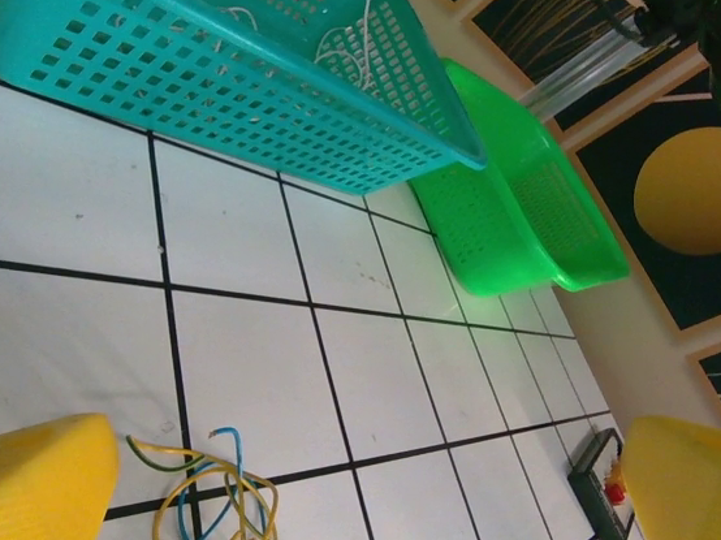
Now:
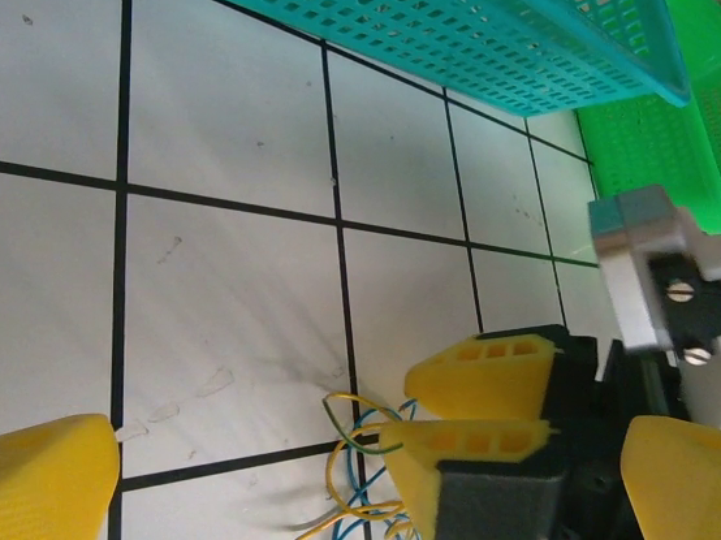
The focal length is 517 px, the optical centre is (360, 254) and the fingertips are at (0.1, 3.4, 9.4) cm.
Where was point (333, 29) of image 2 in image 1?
[153, 118]
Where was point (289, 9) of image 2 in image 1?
[106, 101]
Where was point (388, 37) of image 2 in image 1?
[206, 123]
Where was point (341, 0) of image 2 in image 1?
[151, 90]
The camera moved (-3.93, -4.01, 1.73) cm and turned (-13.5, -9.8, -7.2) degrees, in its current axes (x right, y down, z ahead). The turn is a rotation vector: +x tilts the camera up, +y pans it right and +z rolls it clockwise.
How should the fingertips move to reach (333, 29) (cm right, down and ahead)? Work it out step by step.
Same point in image 1: (153, 118)
Lens distortion: small
Without the rotation = (153, 118) rotated by (13.5, 9.8, 7.2) degrees = (262, -34)
Disparity in x = 262 − 333 = -71 px
Pixels from centre = 262 − 360 = -98 px
Depth = (focal length × move right − pixels from centre × move ahead) ÷ disparity = (517 × (-3.93) − (-98) × 1.73) ÷ (-71) = (-2031.81 − (-169.54)) ÷ (-71) = -1862.27 ÷ (-71) = 26.2 cm
Right of the camera = (x − centre x) × depth ÷ focal length = (333 − 360) × 26.2 ÷ 517 = -1.4 cm
Down from the camera = (y − centre y) × depth ÷ focal length = (29 − 254) × 26.2 ÷ 517 = -11.4 cm
Offset = (right, down, depth) − fingertips = (-1.4, -11.4, 26.2) − (0.1, 3.4, 9.4) = (-1.5, -14.8, 16.8) cm
Would the fingertips close on that exact spot? no
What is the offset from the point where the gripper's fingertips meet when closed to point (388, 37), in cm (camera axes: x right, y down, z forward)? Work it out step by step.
Same point in image 1: (206, 123)
Lens distortion: small
Without the rotation = (206, 123) rotated by (13.5, 9.8, 7.2) degrees = (315, -25)
Disparity in x = 315 − 388 = -73 px
Pixels from centre = 315 − 360 = -45 px
Depth = (focal length × move right − pixels from centre × move ahead) ÷ disparity = (517 × (-3.93) − (-45) × 1.73) ÷ (-73) = (-2031.81 − (-77.85)) ÷ (-73) = -1953.96 ÷ (-73) = 26.8 cm
Right of the camera = (x − centre x) × depth ÷ focal length = (388 − 360) × 26.8 ÷ 517 = 1.5 cm
Down from the camera = (y − centre y) × depth ÷ focal length = (37 − 254) × 26.8 ÷ 517 = -11.2 cm
Offset = (right, down, depth) − fingertips = (1.5, -11.2, 26.8) − (0.1, 3.4, 9.4) = (1.4, -14.6, 17.4) cm
Would the fingertips close on that exact spot? no
